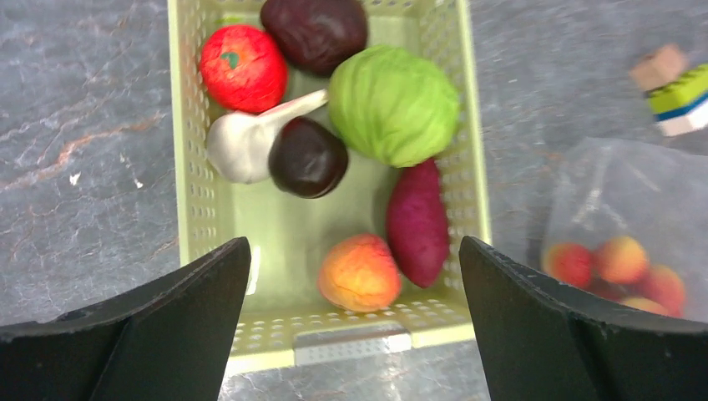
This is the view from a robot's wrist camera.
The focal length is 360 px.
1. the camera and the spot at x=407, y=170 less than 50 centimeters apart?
yes
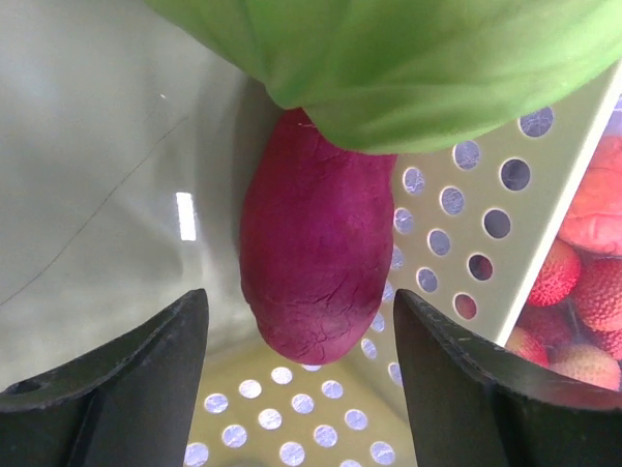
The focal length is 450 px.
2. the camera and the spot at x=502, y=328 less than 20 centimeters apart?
yes
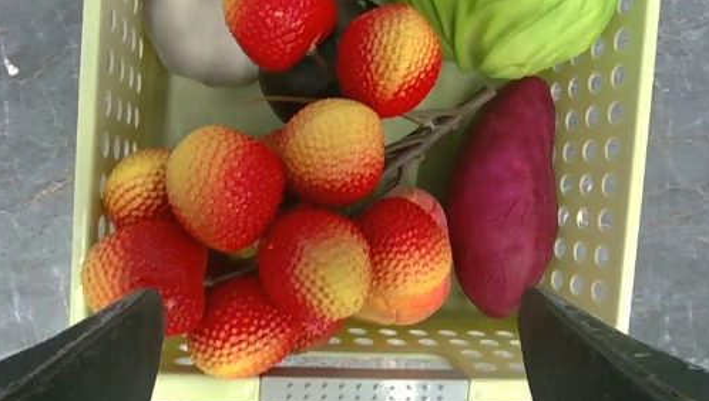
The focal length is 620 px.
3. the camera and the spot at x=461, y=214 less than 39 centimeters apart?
yes
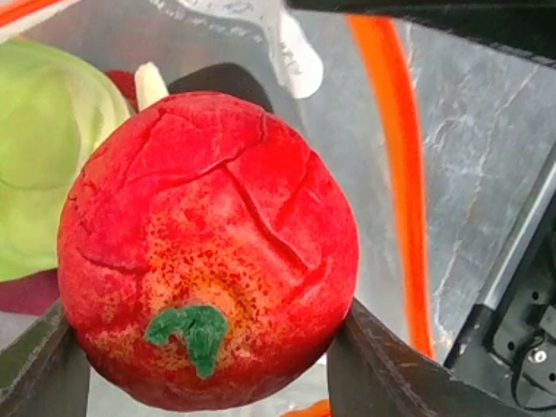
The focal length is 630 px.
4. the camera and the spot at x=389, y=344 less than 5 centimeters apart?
no
